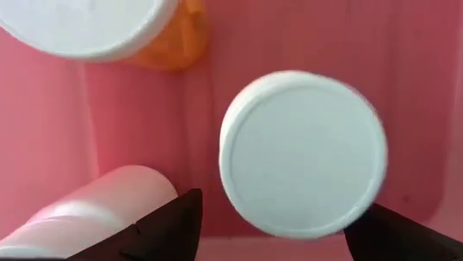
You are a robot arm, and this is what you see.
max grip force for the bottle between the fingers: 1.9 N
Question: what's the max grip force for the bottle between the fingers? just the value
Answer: 1.9 N

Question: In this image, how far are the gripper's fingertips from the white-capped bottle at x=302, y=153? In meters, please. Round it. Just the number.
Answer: 0.05

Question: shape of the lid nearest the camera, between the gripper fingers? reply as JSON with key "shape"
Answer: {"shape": "round"}

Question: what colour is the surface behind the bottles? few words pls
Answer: pinkish red

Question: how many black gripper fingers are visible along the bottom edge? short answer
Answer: two

